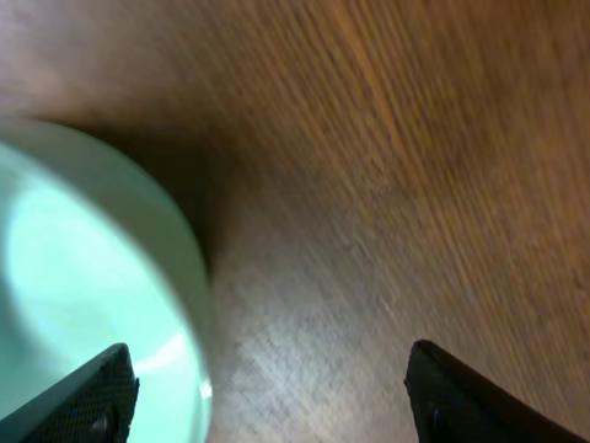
[request] what's the in-plane offset to the white bowl seen at (43, 265) from the tool tip's line
[A] 7.6 centimetres to the left, 0.2 centimetres up
[B] 7.6 centimetres to the right, 0.2 centimetres up
[reply] A
[request] Going 6.3 centimetres along the direction the fingers point: short of the white bowl seen at (43, 265) still?
[A] No
[B] Yes
[reply] A
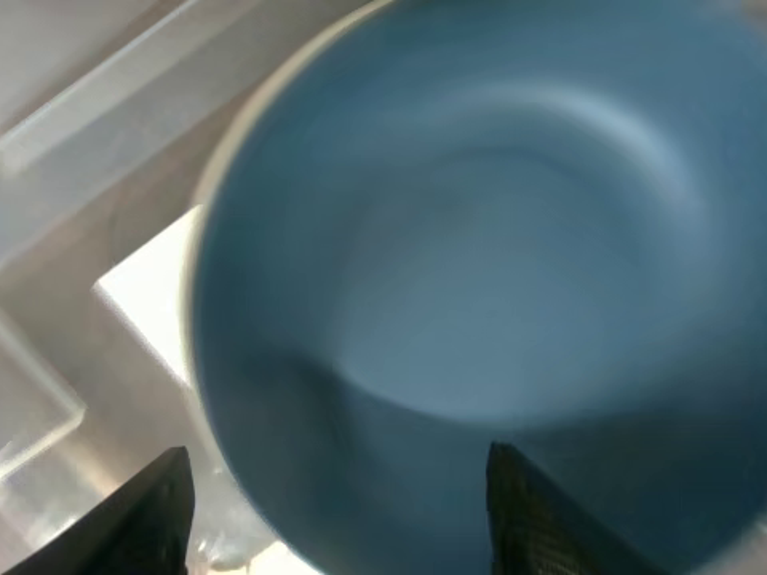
[request] what's the in-plane offset to the blue bowl seen at (521, 245) from the tool tip's line
[A] 7.4 centimetres to the left, 0.3 centimetres up
[B] 7.4 centimetres to the right, 0.3 centimetres up
[reply] B
[request] Going 21 centimetres along the direction the fingers point: short of the blue bowl seen at (521, 245) still?
[A] Yes
[B] No
[reply] B
